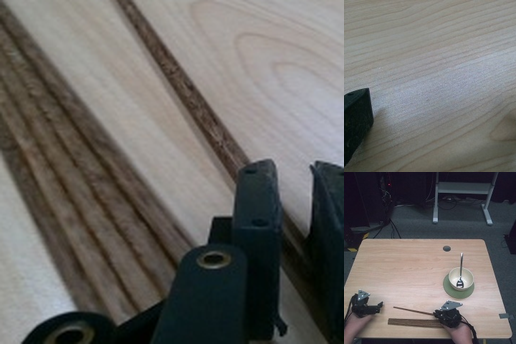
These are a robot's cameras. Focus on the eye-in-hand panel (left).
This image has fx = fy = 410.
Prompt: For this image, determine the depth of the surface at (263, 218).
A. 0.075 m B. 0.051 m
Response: A

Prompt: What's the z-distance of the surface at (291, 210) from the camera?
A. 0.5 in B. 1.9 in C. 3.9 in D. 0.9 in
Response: C

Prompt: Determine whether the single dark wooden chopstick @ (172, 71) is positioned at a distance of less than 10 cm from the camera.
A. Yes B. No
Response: B

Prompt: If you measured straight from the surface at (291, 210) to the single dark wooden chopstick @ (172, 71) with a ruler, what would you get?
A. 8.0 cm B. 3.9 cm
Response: A

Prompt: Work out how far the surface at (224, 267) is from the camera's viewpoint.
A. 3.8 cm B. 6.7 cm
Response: B

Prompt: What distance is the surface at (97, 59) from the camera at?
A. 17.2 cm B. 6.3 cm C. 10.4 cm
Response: A

